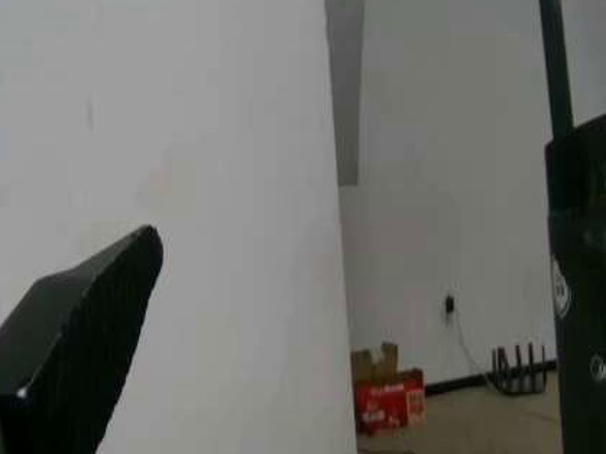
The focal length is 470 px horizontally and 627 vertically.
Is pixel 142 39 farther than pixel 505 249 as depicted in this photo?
No

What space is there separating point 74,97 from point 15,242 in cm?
10.4

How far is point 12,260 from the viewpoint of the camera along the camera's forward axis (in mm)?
382

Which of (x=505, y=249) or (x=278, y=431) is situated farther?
(x=505, y=249)

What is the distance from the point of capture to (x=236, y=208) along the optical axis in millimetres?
426

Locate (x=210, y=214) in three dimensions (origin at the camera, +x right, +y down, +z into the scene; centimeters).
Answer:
(-8.3, -0.8, 42.1)

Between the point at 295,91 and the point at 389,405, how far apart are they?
197.5 cm

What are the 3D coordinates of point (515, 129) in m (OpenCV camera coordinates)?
(1.267, -0.436, 2.779)

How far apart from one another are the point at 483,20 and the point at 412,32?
1.489 feet

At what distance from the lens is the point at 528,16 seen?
2853 millimetres

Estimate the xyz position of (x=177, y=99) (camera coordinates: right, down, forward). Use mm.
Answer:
(-114, -87, 425)

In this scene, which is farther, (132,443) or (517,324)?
(517,324)

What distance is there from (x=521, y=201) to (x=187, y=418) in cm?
272.9

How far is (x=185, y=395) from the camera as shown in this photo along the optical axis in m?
0.400

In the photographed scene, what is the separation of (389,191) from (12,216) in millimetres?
2415

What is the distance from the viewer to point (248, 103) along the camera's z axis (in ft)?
1.439

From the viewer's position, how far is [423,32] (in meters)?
2.779

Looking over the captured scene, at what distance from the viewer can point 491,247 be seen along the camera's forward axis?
106.13 inches

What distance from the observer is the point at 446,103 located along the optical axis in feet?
9.031

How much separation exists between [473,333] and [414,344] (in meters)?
0.348

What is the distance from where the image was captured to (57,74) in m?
0.406
